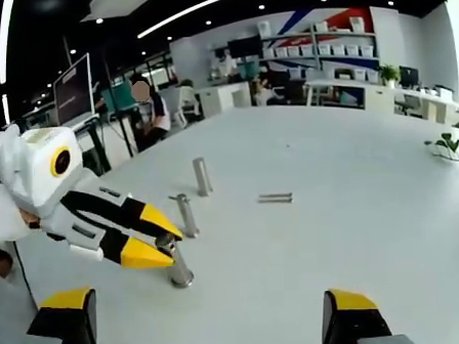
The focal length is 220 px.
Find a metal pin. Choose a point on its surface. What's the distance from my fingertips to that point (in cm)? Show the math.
Where the fingertips would meet: at (204, 296), depth ≈ 12.5 cm
Metal pin: at (204, 186), depth ≈ 37.3 cm
Forward = object depth - fingertip depth = 37.3 - 12.5 = 24.8 cm
Right of the fingertips ≈ 0.6 cm
Down from the fingertips ≈ -8.0 cm
Total distance = √(forward² + right² + down²) = √(24.8² + 0.6² + (-8.0)²) = 26.1 cm
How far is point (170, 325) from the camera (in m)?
0.18
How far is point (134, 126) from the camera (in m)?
2.25
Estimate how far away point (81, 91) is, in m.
0.65
